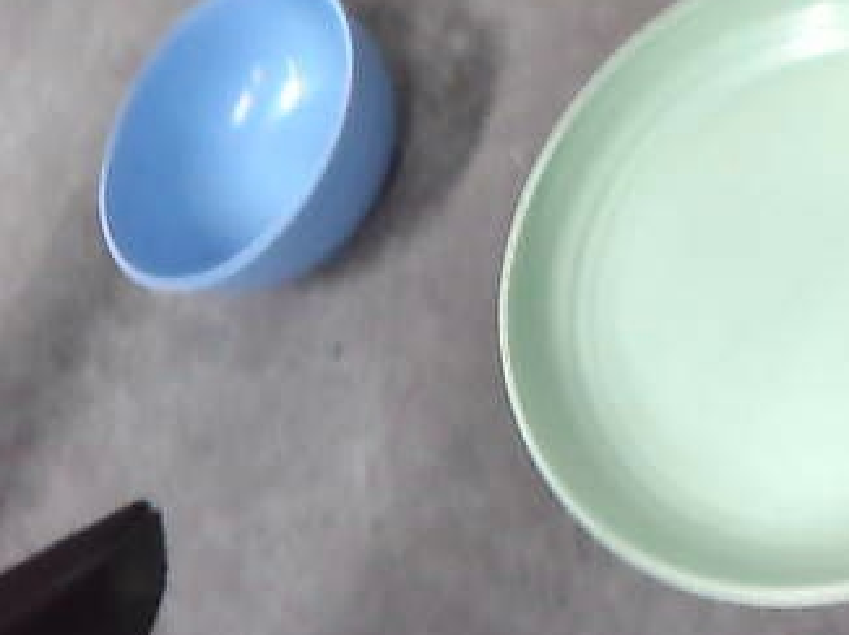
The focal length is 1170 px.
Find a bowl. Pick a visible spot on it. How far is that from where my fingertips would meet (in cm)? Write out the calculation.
Where the fingertips would meet: pixel (603, 536), depth ≈ 12.3 cm
Bowl: pixel (251, 139), depth ≈ 51.4 cm
Ahead = object depth − fingertip depth = 51.4 − 12.3 = 39.1 cm
Right of the fingertips ≈ -15.1 cm
Down from the fingertips ≈ -8.0 cm
Total distance = √(ahead² + right² + down²) = √(39.1² + (-15.1)² + (-8.0)²) = 42.7 cm
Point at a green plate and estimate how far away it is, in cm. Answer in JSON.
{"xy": [842, 230], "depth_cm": 35.4}
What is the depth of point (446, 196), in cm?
45.3
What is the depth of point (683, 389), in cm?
36.0
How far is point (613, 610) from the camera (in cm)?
35.5
